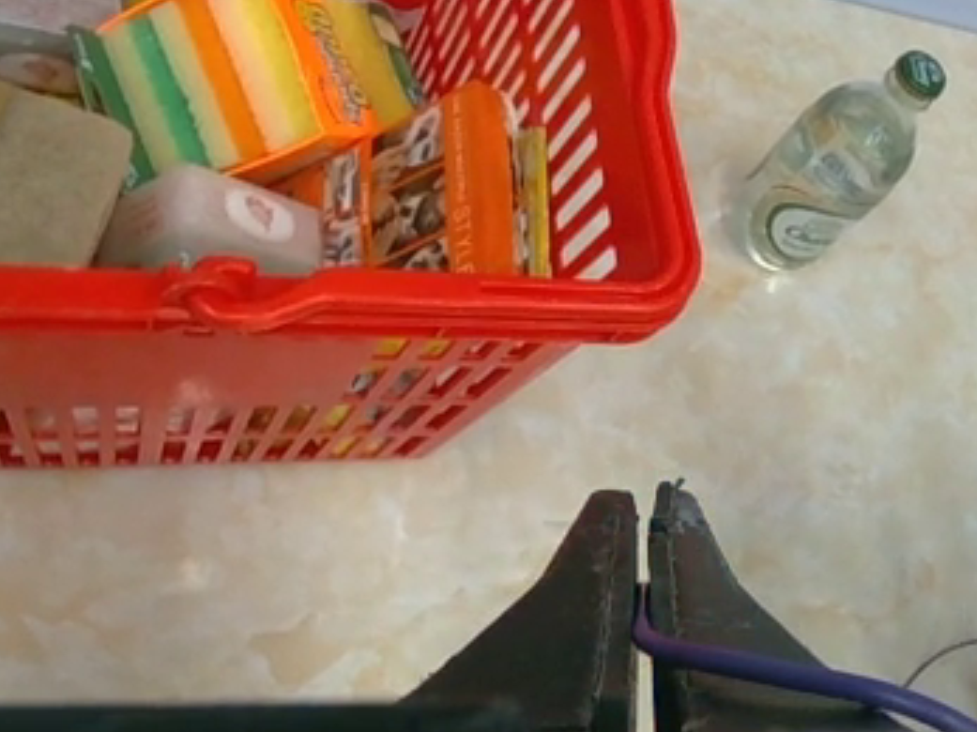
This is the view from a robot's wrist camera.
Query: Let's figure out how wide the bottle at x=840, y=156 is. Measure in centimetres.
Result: 6.3 centimetres.
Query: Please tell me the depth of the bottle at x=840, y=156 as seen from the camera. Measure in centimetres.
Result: 58.3 centimetres.
